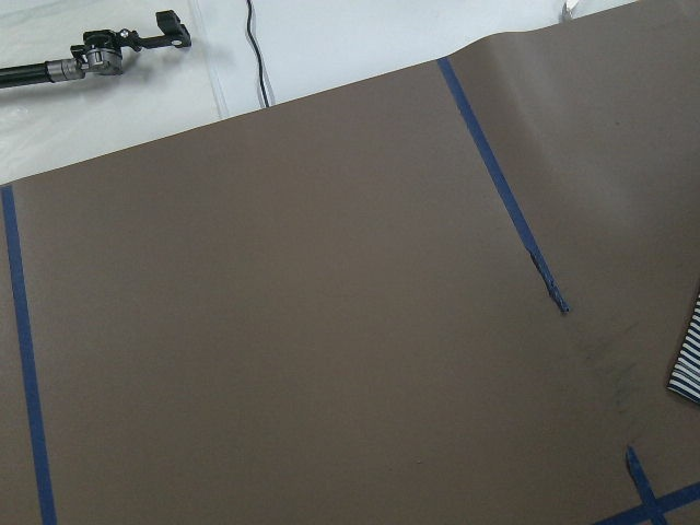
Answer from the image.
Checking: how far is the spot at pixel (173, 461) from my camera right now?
It's about 36.7 centimetres away.
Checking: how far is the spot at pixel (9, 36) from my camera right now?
It's about 58.3 centimetres away.
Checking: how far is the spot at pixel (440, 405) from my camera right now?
It's about 37.5 centimetres away.
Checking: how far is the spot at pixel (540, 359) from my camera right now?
It's about 38.4 centimetres away.
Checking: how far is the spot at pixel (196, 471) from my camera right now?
It's about 36.4 centimetres away.
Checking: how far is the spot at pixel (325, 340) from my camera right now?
It's about 39.2 centimetres away.
